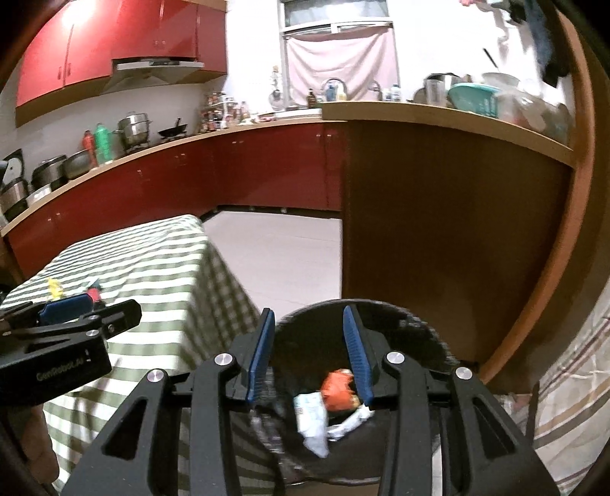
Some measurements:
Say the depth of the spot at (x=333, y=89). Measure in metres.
1.68
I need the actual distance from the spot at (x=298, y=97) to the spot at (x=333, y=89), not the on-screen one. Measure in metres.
0.37
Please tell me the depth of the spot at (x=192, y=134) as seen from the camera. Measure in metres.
1.99
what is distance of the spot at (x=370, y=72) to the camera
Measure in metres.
1.52
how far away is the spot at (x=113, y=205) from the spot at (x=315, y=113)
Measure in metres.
1.76
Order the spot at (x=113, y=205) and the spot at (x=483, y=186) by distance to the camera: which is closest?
spot at (x=483, y=186)
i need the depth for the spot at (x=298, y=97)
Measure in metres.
1.87
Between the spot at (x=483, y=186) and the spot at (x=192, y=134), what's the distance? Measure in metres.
2.54
